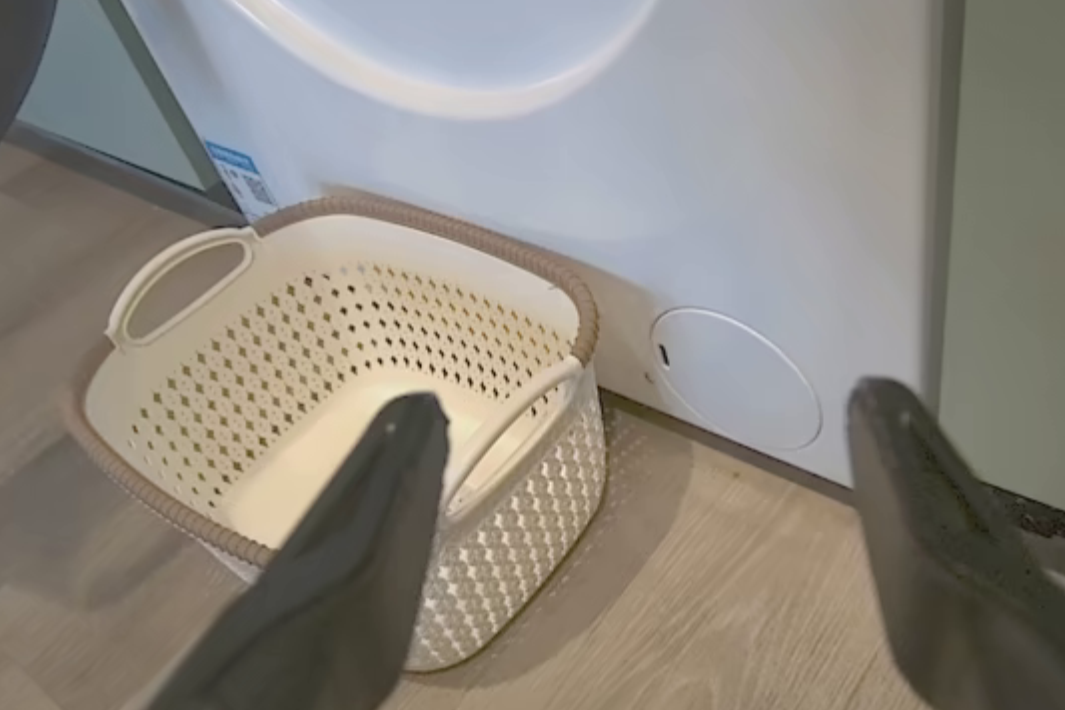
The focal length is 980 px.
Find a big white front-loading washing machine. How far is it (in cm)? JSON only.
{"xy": [586, 45], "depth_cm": 44.6}
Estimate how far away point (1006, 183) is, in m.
0.348
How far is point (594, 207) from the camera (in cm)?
50.6
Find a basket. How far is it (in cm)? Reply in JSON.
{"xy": [382, 305], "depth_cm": 67.5}
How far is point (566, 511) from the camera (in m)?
0.530
